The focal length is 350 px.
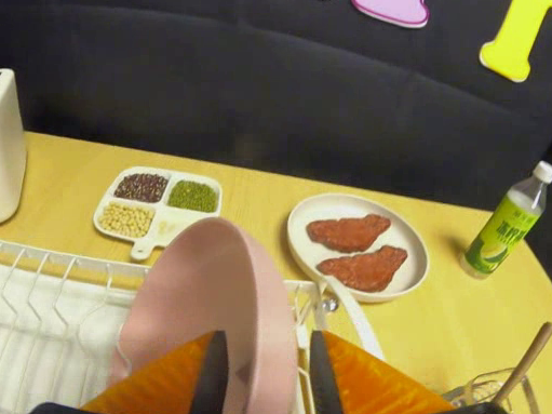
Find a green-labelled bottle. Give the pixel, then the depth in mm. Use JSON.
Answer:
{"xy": [508, 221], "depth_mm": 395}

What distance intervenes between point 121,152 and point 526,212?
60.3 cm

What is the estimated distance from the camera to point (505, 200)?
1.326ft

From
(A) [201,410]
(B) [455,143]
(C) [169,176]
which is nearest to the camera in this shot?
(A) [201,410]

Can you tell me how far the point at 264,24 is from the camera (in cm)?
47.6

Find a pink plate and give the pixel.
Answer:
[211, 296]

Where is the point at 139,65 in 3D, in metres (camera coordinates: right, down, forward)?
(-0.218, -0.256, 0.492)

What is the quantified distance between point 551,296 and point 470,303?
0.669 feet

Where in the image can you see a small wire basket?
(516, 394)

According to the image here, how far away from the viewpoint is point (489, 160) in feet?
2.35

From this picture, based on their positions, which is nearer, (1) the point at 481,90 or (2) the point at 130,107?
(2) the point at 130,107

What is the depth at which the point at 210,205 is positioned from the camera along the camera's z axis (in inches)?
17.80

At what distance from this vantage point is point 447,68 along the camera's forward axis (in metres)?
0.56

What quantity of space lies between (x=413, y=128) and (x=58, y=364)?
2.270 feet

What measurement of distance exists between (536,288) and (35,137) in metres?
0.91

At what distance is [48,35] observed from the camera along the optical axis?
0.42 meters

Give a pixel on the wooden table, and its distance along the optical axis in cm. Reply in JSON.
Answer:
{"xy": [465, 318], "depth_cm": 38.3}

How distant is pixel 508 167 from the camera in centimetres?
74.0

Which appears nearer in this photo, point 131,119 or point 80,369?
point 80,369

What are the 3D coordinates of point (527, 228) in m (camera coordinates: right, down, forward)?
(0.337, 0.038, 0.388)

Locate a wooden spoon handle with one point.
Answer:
(535, 350)

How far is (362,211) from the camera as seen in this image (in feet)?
1.65
